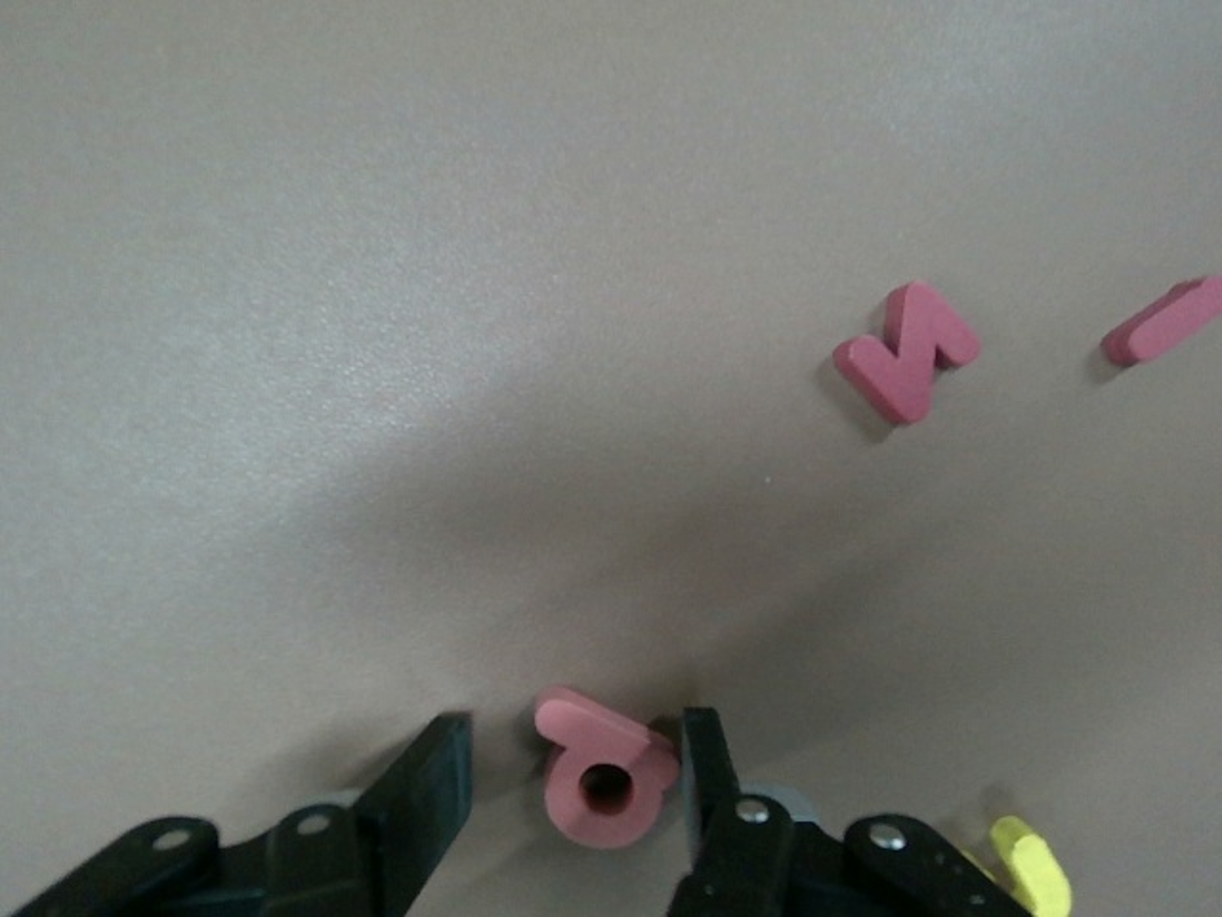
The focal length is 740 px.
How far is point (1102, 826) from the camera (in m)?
0.176
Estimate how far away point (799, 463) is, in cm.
16.3
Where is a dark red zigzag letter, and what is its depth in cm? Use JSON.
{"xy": [905, 350], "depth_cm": 15.6}
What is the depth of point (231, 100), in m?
0.144
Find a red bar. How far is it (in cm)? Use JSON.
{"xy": [1161, 321], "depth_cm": 16.5}
